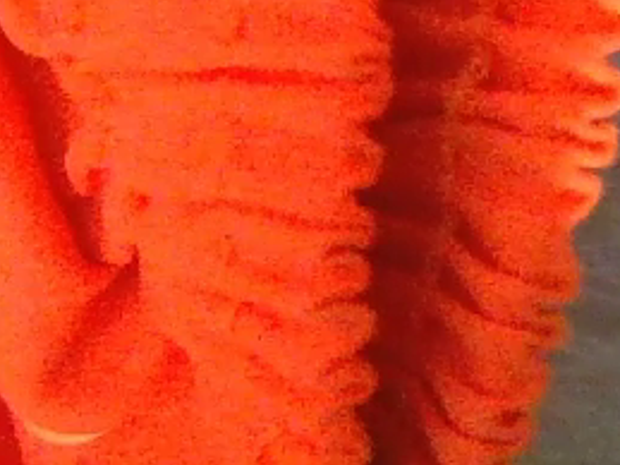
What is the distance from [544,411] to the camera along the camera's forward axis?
3.68 inches

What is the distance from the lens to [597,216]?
0.284 ft

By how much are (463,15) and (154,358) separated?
4.7 centimetres

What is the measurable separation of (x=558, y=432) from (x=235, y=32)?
52 mm

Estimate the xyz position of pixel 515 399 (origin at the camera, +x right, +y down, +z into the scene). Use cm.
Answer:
(1.5, 1.2, 6.7)

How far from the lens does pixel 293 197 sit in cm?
6.8

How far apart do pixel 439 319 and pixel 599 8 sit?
0.03m

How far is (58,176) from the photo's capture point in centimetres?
9.3

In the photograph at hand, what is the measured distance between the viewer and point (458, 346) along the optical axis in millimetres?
68

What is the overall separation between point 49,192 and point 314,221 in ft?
0.12

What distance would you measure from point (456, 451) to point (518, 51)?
0.03 metres

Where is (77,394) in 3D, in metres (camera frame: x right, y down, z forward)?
(-0.023, 0.016, 0.097)

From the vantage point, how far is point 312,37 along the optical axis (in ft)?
0.22

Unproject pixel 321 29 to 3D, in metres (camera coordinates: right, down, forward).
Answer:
(0.001, -0.015, 0.068)

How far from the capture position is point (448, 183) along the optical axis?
70mm

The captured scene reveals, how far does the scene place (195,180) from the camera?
0.233ft

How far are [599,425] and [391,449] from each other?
0.03m

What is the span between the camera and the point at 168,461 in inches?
3.86
